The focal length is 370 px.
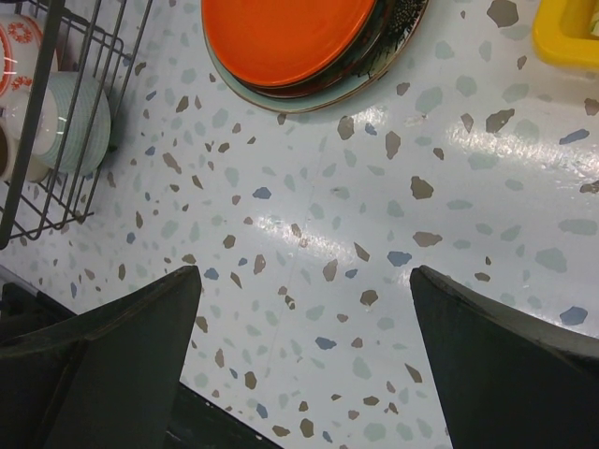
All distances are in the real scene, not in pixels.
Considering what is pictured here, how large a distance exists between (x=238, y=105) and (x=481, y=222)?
0.232 m

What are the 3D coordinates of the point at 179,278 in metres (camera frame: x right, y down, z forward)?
(-0.044, 0.017, 0.128)

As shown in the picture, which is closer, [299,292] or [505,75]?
[505,75]

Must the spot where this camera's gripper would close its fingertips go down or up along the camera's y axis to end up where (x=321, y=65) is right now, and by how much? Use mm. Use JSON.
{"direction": "up", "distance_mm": 130}

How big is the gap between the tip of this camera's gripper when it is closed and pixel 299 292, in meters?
0.188

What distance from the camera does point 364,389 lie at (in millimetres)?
314

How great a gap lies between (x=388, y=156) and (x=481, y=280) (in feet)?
0.376

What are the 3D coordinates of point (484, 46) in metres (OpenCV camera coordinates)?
(0.122, -0.127, 0.250)

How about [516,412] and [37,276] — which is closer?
[516,412]

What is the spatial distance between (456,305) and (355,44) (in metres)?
0.219

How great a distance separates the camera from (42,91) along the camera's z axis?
292 mm

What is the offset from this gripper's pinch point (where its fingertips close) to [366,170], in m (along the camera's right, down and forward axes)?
(0.049, -0.066, 0.146)

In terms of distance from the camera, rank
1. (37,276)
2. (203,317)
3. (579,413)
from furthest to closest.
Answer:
(37,276)
(203,317)
(579,413)

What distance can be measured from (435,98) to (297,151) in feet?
0.388

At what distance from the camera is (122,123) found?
1.346 feet

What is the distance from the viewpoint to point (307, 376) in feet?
1.109

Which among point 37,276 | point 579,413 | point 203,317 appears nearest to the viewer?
point 579,413

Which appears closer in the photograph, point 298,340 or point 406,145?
point 406,145

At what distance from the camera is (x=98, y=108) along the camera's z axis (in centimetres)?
37.0

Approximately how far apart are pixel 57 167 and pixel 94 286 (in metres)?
0.167

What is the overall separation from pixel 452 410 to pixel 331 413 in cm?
25.0

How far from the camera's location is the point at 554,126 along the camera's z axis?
9.35 inches

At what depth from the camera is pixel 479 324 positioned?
91 mm

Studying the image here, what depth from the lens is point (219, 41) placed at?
288 millimetres

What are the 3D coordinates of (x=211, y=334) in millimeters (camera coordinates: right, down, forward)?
(-100, 109, 384)

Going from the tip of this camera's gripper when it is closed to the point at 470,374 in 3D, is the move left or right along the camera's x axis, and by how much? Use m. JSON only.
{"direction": "right", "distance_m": 0.045}

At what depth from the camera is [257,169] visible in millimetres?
339
